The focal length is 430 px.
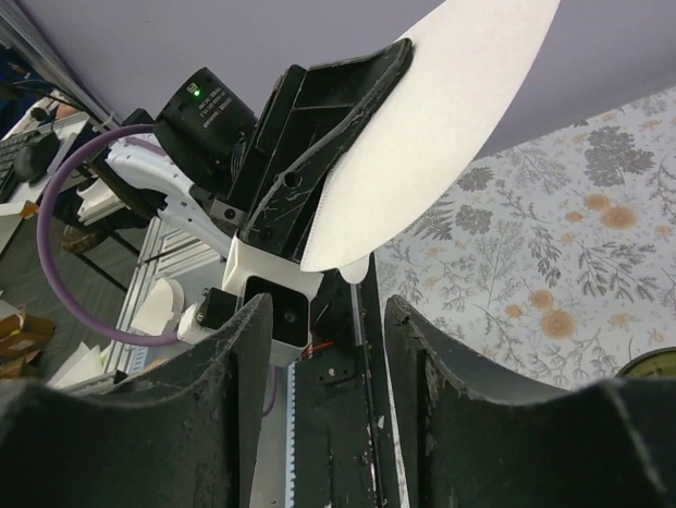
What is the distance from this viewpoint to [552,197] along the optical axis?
652 millimetres

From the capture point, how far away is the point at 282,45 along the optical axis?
65.4 cm

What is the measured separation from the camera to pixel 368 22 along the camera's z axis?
63.8 cm

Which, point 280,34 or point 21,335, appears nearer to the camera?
point 280,34

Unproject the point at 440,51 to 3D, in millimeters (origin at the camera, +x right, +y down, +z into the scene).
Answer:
(38, -74, 156)

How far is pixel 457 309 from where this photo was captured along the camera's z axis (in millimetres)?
612

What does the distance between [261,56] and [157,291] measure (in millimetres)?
541

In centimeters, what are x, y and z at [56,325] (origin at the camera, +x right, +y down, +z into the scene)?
(-182.2, 46.1, 271.1)

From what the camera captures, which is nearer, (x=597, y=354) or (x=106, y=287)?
(x=597, y=354)

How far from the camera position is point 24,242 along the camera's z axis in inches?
148.03

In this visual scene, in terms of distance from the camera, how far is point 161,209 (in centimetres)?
55.3

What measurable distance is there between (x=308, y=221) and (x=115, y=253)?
2819 mm

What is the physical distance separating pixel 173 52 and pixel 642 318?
73.9 cm

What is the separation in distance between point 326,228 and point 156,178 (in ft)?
1.09

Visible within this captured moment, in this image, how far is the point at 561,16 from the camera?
0.65 meters

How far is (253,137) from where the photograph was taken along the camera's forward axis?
0.24 meters

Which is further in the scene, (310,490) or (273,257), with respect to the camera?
(310,490)

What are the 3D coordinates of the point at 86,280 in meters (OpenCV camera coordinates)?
(-1.588, 0.169, 2.657)

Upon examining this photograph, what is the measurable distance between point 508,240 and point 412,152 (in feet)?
1.77

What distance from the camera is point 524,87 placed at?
2.411ft

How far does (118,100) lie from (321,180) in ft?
2.13

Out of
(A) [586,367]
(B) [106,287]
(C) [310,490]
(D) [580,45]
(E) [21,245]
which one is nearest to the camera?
(A) [586,367]

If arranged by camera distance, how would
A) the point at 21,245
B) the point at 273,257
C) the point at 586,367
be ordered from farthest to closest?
1. the point at 21,245
2. the point at 586,367
3. the point at 273,257
